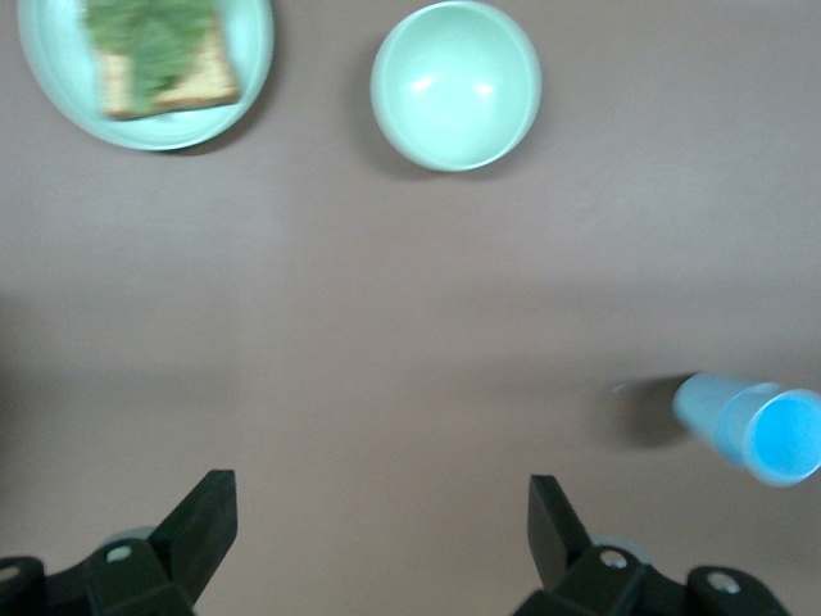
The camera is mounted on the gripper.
<question>Is the bright-blue cup at (762, 426) inside 38 inches of the manipulator's finger tips? Answer yes or no.</question>
<answer>yes</answer>
